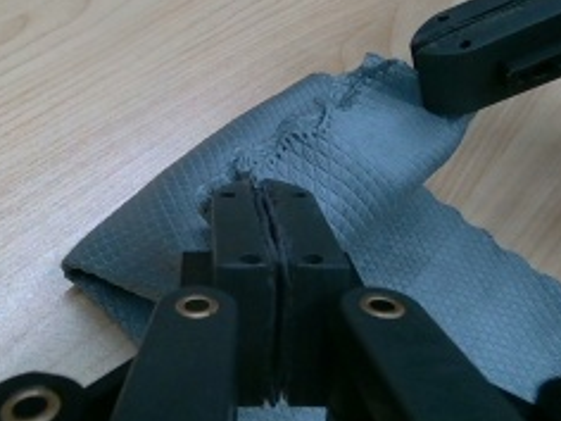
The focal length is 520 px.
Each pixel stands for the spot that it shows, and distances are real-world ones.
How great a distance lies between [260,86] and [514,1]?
0.335 feet

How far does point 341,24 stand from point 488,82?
12.9cm

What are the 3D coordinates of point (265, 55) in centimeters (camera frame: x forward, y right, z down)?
(22.9, -0.7, -6.9)

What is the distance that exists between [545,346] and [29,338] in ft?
0.542

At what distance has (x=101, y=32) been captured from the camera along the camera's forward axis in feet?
0.681

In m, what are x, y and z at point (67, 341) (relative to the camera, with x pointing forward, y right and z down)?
(0.140, -0.060, 0.037)

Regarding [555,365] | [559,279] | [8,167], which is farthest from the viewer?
[559,279]

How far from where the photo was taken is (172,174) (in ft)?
0.390

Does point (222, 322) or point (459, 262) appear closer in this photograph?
point (222, 322)

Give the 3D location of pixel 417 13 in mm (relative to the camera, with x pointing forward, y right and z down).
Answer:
(281, 71, -104)

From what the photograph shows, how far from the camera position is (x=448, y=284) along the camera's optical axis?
0.187 metres

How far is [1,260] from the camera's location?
145 millimetres

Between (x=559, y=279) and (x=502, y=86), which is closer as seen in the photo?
(x=502, y=86)

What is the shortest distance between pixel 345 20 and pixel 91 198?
16.2cm

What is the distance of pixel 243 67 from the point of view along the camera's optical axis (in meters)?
0.221

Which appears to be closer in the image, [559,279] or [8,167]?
[8,167]

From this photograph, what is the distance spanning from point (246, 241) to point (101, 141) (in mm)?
114

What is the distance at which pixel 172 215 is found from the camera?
107 mm

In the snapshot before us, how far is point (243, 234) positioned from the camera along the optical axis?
8.7 centimetres

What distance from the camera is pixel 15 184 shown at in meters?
0.160

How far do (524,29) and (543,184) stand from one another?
4.58 inches

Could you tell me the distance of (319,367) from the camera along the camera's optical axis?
8.1 cm

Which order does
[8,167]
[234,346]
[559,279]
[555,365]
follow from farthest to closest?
[559,279], [555,365], [8,167], [234,346]
